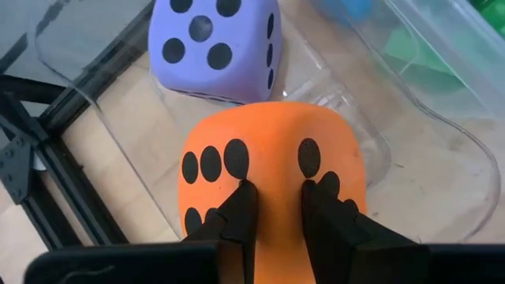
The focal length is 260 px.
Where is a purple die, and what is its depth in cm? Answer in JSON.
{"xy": [215, 47], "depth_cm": 16.5}
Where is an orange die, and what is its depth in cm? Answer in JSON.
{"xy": [271, 177], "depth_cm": 8.8}
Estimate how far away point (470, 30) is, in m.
0.171
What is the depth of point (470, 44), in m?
0.169
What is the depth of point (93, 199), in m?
0.277
